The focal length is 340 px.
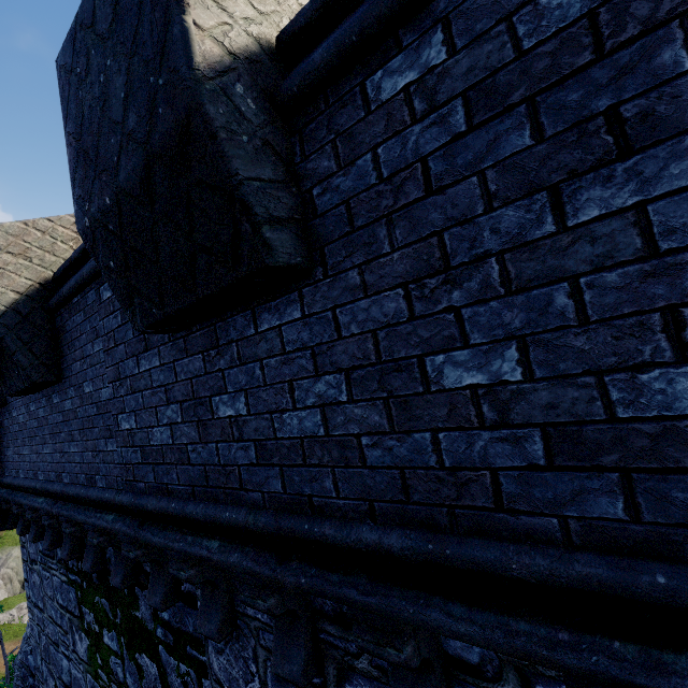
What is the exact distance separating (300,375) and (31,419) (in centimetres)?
533

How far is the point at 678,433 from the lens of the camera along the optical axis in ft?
3.12

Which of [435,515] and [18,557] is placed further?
[18,557]

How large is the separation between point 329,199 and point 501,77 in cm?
78

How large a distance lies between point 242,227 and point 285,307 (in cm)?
49

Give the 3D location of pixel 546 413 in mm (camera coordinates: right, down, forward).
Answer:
(670, 229, 1137)

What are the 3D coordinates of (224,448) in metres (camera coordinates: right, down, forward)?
(-0.77, 0.67, 2.21)

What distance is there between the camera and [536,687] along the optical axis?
1656 mm

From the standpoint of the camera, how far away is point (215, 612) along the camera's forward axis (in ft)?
9.80

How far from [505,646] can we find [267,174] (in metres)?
2.15

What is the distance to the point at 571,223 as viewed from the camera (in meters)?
1.07

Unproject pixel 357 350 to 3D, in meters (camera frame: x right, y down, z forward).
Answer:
(0.06, 0.03, 1.57)

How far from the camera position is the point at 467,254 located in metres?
1.26

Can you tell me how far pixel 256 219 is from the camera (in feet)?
4.76

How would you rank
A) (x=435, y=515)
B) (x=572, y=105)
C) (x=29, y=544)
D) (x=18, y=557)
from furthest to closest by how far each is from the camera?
(x=18, y=557) → (x=29, y=544) → (x=435, y=515) → (x=572, y=105)

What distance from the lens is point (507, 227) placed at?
1177 mm

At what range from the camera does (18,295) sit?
12.6ft

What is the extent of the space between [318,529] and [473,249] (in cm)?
145

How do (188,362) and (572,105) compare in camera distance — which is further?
(188,362)

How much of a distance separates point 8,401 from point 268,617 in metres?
5.89

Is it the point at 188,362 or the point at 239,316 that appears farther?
the point at 188,362

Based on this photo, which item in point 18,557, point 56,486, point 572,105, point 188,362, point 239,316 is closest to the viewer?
point 572,105

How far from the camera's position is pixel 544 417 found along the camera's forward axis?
114 centimetres
